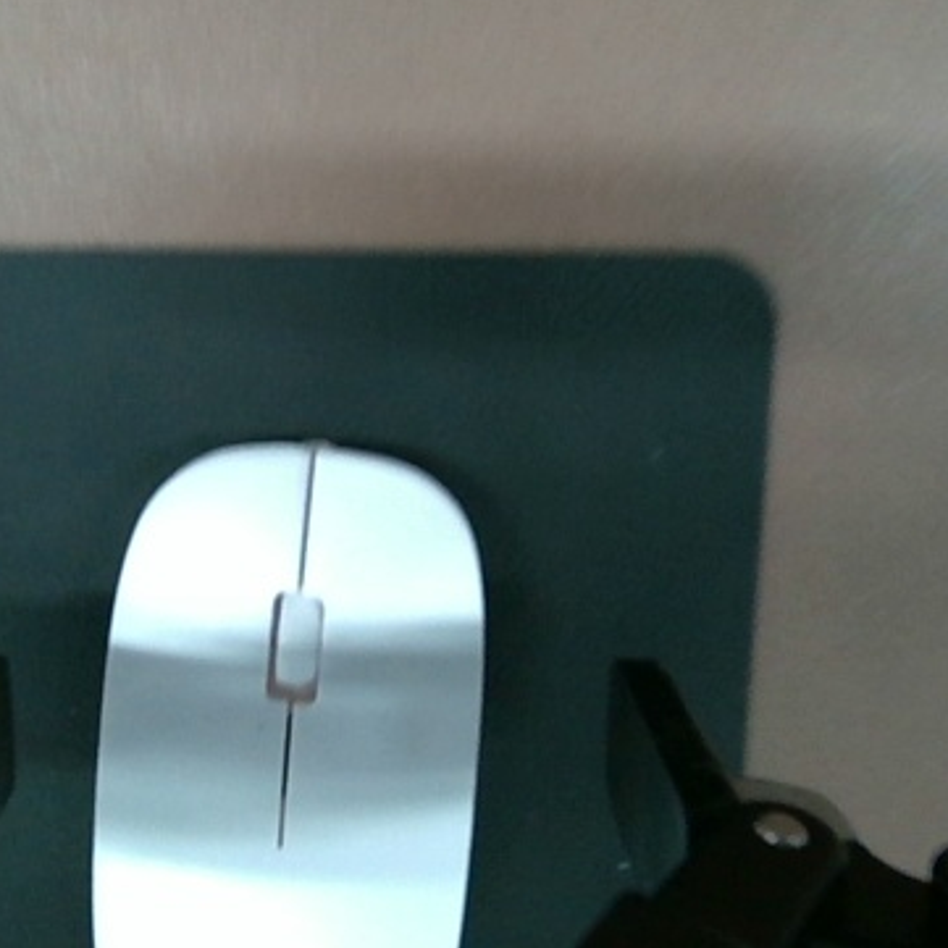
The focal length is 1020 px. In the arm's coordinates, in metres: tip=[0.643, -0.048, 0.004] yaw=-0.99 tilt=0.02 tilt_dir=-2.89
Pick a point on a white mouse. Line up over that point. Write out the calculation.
White mouse: at (284, 702)
Where the gripper would land: (309, 716)
Offset right in the image ≈ -0.004 m
Offset up in the image ≈ 0.005 m
Image right, in the arm's axes = (cos(yaw), sin(yaw)) = (cos(-0.99), sin(-0.99)) = (0.549, -0.836)
Image up, in the arm's axes = (-sin(yaw), cos(yaw)) = (0.836, 0.549)
Move = offset right × image right + offset up × image up = -0.004 × (0.549, -0.836) + 0.005 × (0.836, 0.549) = (0.002, 0.006) m
Goal = tip + move = (0.643, -0.048) + (0.002, 0.006) = (0.645, -0.042) m
Distance to move = √(0.002² + 0.006²) = 0.006 m
Already lined up (within 0.02 m)? 0.006 < 0.02, so yes
